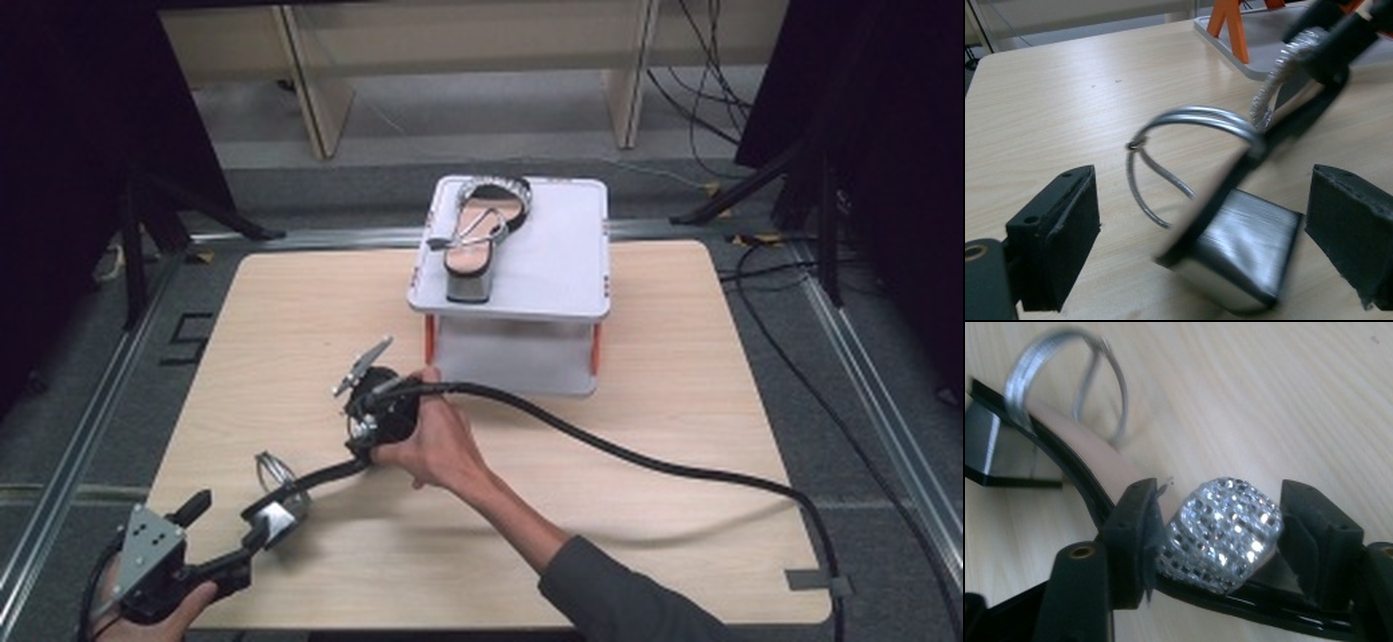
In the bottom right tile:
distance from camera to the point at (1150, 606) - 17.2 cm
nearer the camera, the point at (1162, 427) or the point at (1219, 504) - the point at (1219, 504)
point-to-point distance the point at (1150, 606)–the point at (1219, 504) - 10.8 cm
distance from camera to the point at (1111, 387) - 23.3 cm
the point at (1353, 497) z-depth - 18.8 cm
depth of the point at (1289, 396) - 22.1 cm
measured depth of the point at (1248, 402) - 22.1 cm
